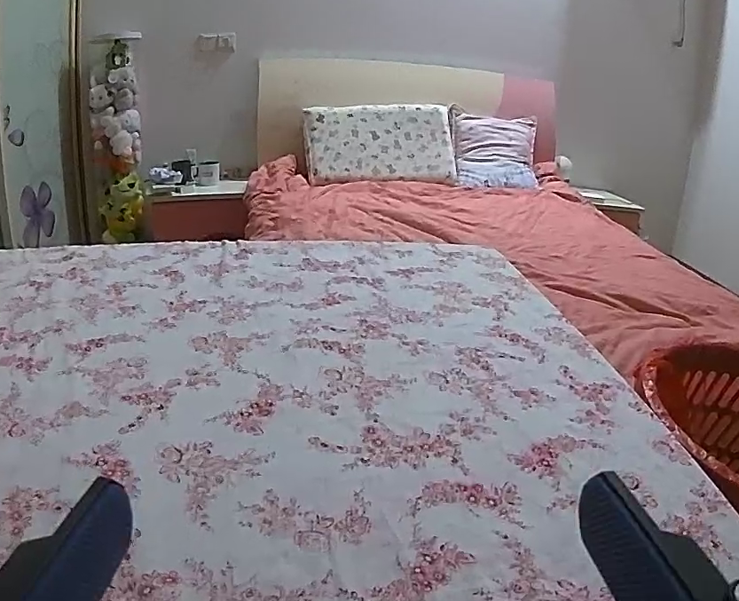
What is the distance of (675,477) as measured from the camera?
0.31m

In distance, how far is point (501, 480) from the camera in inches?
12.04

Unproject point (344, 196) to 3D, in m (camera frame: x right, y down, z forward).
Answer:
(-0.094, -0.396, 2.061)

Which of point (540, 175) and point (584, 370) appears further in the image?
point (540, 175)

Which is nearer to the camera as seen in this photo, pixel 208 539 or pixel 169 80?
pixel 208 539

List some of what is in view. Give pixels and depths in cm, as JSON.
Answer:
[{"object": "table", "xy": [202, 395], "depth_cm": 36.7}]

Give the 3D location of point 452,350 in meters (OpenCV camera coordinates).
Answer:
(0.070, 0.041, 0.453)

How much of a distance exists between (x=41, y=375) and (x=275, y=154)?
7.085 feet

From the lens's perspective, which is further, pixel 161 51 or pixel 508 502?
pixel 161 51

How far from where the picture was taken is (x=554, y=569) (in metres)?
0.24

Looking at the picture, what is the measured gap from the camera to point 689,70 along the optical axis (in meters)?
2.71

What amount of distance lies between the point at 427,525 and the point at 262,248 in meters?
0.46

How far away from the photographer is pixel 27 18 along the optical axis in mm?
1537

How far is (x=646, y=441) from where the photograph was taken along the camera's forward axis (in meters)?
0.34

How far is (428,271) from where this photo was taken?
626 mm

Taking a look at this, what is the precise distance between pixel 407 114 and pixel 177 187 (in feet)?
3.47

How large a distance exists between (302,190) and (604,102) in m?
1.83

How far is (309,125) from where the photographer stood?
2257 millimetres
